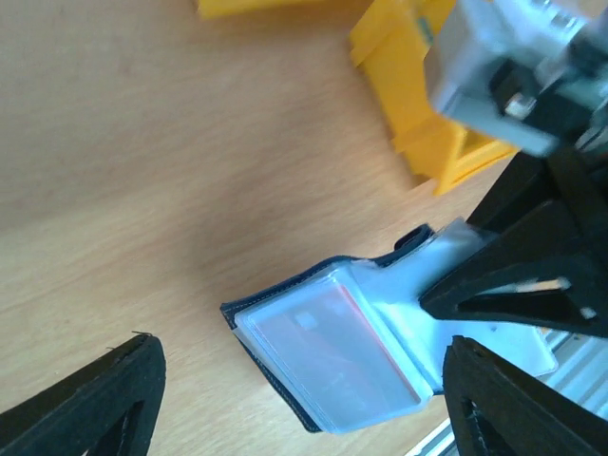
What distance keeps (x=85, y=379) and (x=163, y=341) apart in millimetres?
201

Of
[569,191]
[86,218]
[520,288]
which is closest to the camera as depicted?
[569,191]

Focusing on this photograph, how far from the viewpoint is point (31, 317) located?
0.232m

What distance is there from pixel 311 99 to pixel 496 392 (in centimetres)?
29.1

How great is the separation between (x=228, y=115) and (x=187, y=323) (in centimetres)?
16.3

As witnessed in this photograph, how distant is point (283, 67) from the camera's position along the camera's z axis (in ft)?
1.050

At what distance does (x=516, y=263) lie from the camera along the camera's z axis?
127mm

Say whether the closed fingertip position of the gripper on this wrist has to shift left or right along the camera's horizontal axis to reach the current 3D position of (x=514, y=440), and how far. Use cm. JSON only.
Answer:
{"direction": "right", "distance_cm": 4.0}

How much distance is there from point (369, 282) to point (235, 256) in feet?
0.447

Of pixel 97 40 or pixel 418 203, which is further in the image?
pixel 418 203

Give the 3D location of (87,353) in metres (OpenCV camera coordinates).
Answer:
(-0.139, 0.084, 0.240)

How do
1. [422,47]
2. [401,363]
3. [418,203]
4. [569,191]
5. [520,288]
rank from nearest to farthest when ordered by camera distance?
1. [569,191]
2. [520,288]
3. [401,363]
4. [422,47]
5. [418,203]

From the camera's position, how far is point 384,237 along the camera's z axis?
1.092ft

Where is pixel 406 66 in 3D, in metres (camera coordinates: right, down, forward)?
(0.084, -0.127, 0.297)

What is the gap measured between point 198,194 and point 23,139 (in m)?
0.117

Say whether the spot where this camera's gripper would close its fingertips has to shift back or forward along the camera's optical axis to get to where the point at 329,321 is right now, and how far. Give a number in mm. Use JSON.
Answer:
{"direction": "forward", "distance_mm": 86}

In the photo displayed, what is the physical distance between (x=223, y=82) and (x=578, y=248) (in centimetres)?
26.7

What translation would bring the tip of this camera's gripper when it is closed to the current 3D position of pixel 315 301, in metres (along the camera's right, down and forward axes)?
(0.006, 0.003, 0.083)

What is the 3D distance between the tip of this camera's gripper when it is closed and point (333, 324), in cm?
8.9

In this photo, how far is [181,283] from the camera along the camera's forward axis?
0.875 feet

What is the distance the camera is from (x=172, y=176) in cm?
27.5

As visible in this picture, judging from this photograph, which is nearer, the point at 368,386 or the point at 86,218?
the point at 368,386

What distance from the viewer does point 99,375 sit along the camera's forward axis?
72 mm

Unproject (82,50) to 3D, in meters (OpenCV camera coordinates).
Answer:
(-0.157, -0.125, 0.264)

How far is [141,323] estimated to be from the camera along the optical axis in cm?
25.3

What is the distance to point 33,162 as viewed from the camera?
0.244 m

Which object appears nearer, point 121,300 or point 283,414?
point 121,300
